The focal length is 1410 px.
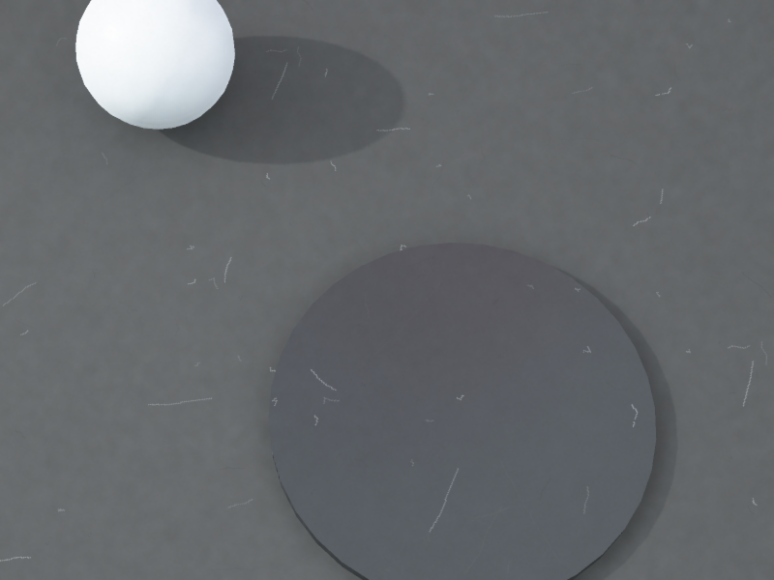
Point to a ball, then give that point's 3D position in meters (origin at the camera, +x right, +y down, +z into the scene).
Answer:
(155, 58), at (-0.060, -0.060, 0.366)

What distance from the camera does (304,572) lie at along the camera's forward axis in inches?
13.55

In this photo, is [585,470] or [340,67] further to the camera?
[340,67]

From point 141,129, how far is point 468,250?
0.100 metres

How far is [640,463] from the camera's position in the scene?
0.355 meters

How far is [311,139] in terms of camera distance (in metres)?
0.400

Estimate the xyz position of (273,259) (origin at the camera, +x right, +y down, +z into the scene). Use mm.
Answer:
(-31, -8, 383)

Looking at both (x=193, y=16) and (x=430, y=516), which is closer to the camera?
(x=430, y=516)

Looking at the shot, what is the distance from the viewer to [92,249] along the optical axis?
38.2cm

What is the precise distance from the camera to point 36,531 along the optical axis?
0.347m

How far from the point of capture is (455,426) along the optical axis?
35.8 centimetres

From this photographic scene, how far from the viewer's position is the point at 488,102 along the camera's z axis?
408 millimetres

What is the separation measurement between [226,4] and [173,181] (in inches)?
2.47

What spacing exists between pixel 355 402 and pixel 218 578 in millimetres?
56

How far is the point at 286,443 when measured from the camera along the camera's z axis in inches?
13.97

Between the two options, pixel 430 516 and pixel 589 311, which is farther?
pixel 589 311

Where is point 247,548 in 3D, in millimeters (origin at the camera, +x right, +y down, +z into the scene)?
(-34, 63, 346)

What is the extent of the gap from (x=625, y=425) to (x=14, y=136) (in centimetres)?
18.7
